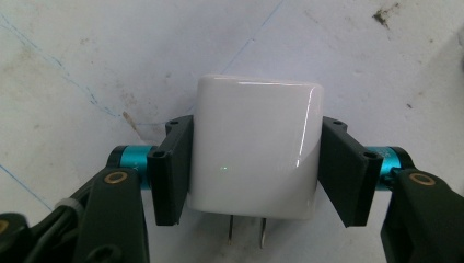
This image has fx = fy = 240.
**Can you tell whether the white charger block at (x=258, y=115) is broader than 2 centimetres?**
Yes

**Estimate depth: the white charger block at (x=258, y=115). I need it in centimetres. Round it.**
8 centimetres

